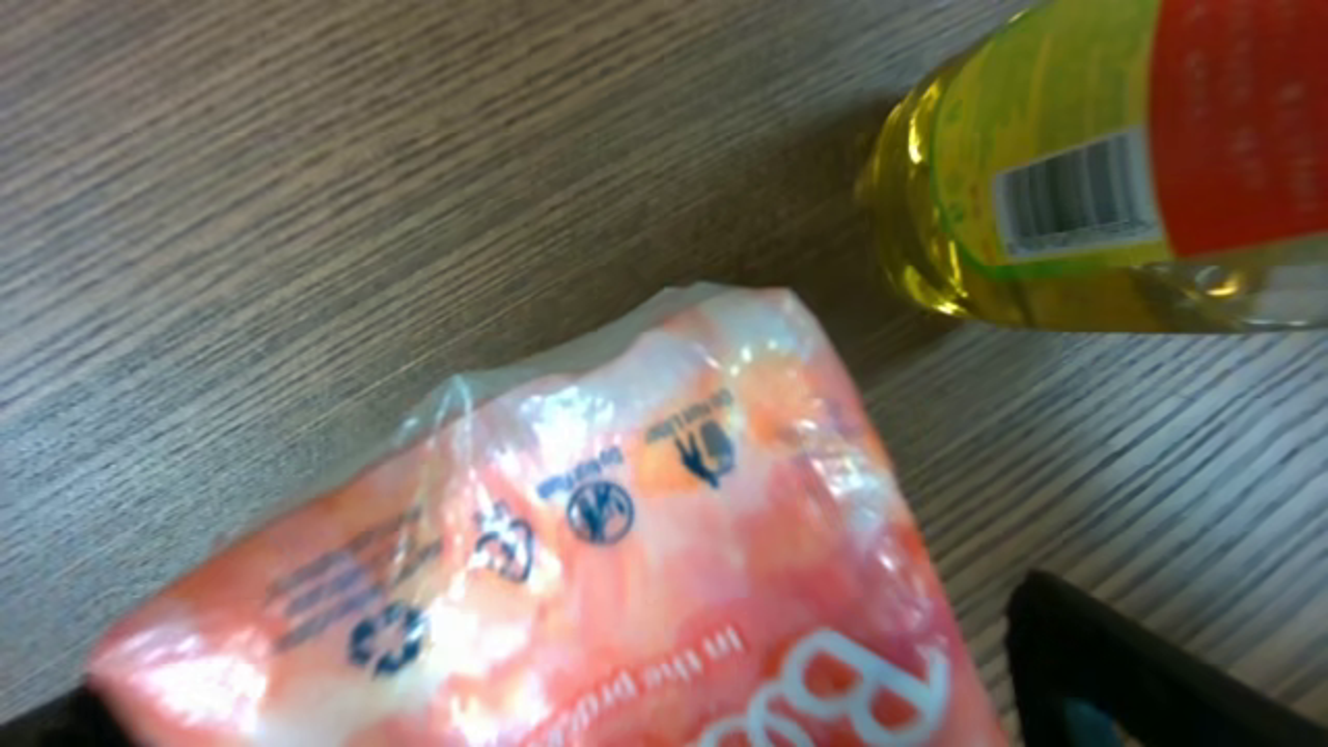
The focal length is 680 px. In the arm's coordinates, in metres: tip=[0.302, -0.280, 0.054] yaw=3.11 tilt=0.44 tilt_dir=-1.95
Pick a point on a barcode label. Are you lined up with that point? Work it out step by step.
Barcode label: pixel (1075, 200)
Going straight down, the gripper lands at: (617, 506)
Error right in the image ~ 0.066 m
Error up in the image ~ 0.061 m
Image right, in the arm's axes = (cos(yaw), sin(yaw)) = (cos(3.11), sin(3.11)) = (-1.000, 0.032)
Image up, in the arm's axes = (-sin(yaw), cos(yaw)) = (-0.032, -1.000)
Move = error right * image right + error up * image up = 0.066 * (-1.000, 0.032) + 0.061 * (-0.032, -1.000) = (-0.068, -0.059) m
New position = tip + move = (0.302, -0.280) + (-0.068, -0.059) = (0.234, -0.339) m
Distance to move = sqrt((-0.068)**2 + (-0.059)**2) = 0.090 m
Lined up (within 0.02 m)? 0.090 >= 0.02, so no
